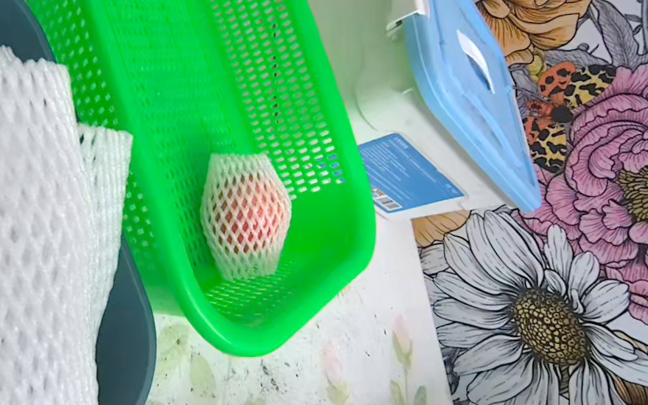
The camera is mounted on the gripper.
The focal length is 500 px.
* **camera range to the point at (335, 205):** 47 cm
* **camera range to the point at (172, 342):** 35 cm
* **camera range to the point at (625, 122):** 78 cm
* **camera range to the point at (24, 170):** 15 cm
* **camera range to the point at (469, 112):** 50 cm
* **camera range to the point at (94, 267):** 21 cm
